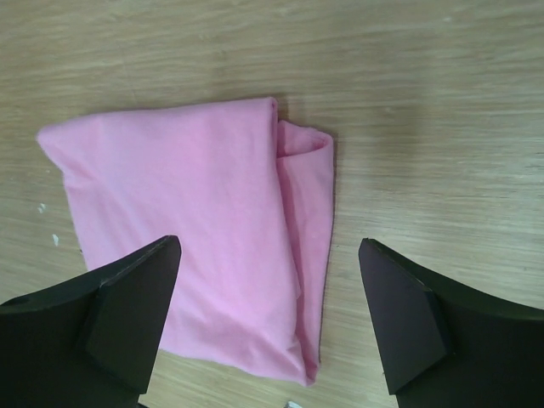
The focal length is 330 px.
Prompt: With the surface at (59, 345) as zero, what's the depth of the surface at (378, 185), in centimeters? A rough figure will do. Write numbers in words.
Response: Sixteen centimetres

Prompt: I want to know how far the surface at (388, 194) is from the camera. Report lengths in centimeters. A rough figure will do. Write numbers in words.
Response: Twenty-three centimetres

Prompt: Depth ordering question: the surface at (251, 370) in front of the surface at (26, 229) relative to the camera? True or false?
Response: True

